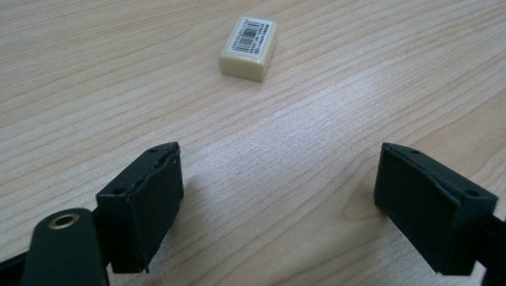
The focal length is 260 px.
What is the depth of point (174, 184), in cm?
8.4
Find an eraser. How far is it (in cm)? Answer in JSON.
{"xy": [250, 39], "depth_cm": 12.8}
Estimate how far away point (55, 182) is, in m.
0.11
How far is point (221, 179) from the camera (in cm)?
10.8
